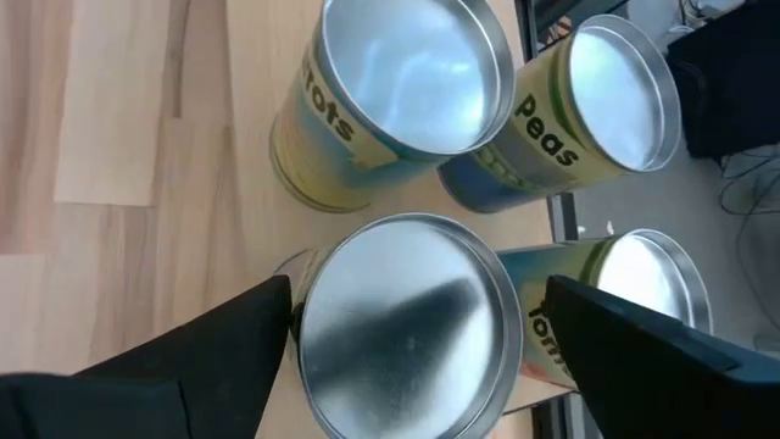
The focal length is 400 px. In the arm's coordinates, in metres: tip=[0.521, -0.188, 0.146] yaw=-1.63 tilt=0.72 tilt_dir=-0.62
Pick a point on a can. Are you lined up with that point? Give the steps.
Can: pixel (402, 323)
Going straight down, the gripper lands at: (418, 289)
Offset right in the picture ≈ -0.004 m
Offset up in the picture ≈ -0.009 m
Picture right, in the arm's axes = (cos(yaw), sin(yaw)) = (cos(-1.63), sin(-1.63)) = (-0.059, -0.998)
Picture up, in the arm's axes = (-sin(yaw), cos(yaw)) = (0.998, -0.059)
Move = offset right × picture right + offset up × picture up = -0.004 × (-0.059, -0.998) + (-0.009) × (0.998, -0.059) = (-0.009, 0.005) m
Goal = tip + move = (0.521, -0.188) + (-0.009, 0.005) = (0.512, -0.183) m
Distance to move = √((-0.009)² + 0.005²) = 0.010 m
Lined up (within 0.02 m)? 0.010 < 0.02, so yes
